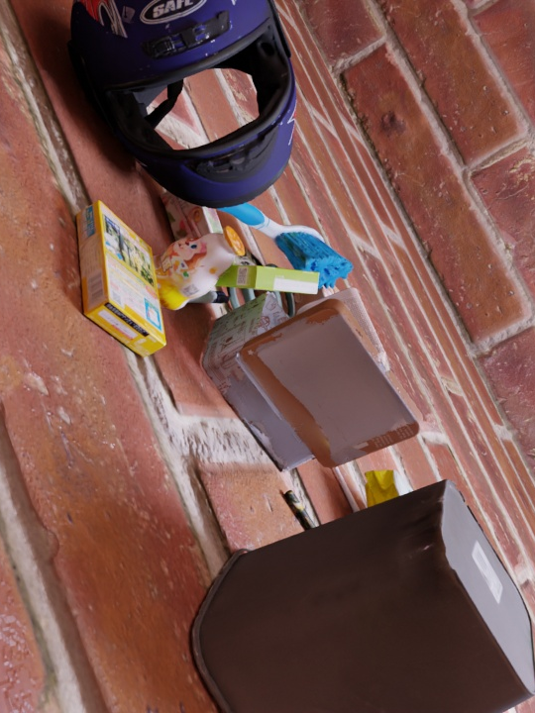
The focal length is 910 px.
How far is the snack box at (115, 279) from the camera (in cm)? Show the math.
Opposite edges: (106, 205), (125, 346)
Real size across the view ≈ 13.7 cm
Size in pixels = √((125 - 106)² + (346 - 205)²) = 142 px
Depth = focal length × real size / size in pixels = 910 × 13.7 / 142 = 87.8 cm
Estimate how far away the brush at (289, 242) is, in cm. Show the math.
Opposite edges: (244, 202), (342, 279)
Real size across the view ≈ 16.5 cm
Size in pixels = √((342 - 244)² + (279 - 202)²) = 125 px
Depth = focal length × real size / size in pixels = 910 × 16.5 / 125 = 120.1 cm
